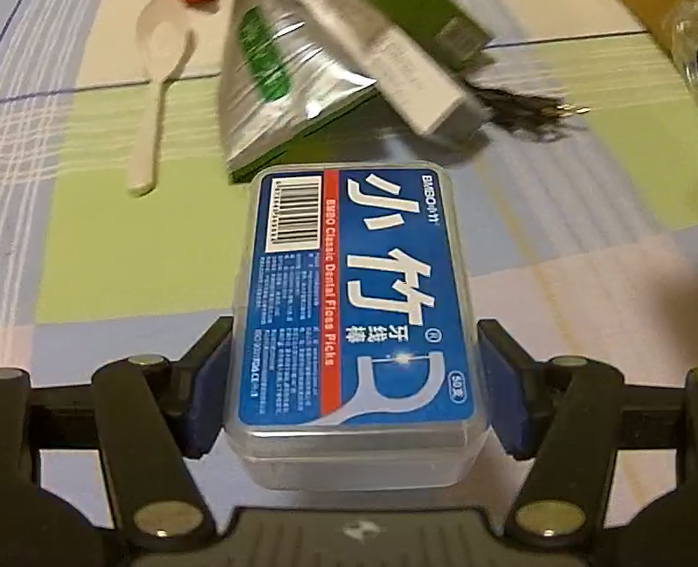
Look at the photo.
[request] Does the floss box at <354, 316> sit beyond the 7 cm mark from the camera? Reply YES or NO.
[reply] YES
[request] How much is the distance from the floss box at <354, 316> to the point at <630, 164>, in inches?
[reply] 9.6 in
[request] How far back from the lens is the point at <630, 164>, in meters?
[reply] 0.319 m
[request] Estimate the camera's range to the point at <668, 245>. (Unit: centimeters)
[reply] 28.5 cm
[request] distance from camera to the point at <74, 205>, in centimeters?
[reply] 30.0 cm
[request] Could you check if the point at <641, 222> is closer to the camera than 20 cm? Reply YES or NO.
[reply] NO
